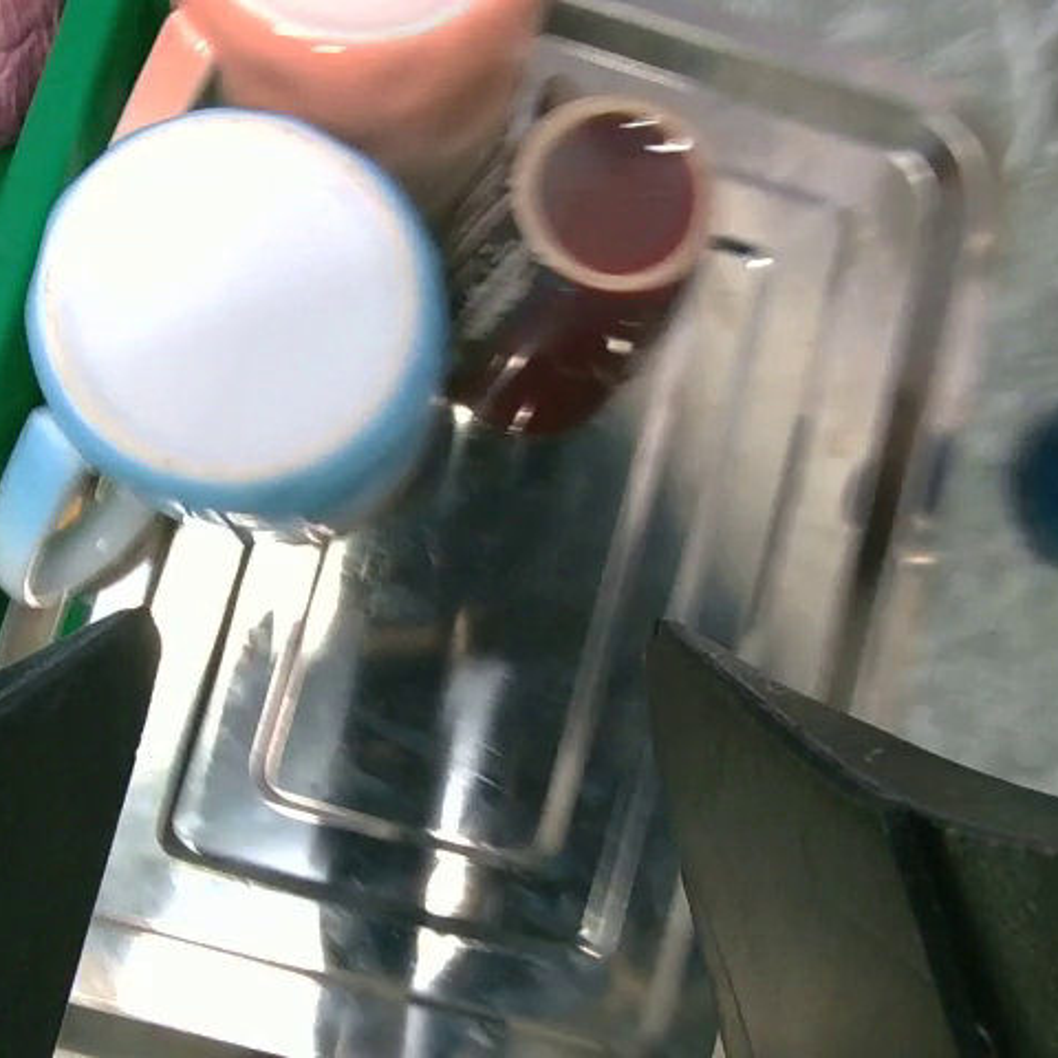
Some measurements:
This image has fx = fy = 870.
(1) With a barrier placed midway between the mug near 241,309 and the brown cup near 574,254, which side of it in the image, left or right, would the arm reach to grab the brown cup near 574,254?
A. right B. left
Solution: A.
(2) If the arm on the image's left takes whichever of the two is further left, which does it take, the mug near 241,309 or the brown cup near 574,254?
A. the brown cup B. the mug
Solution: B.
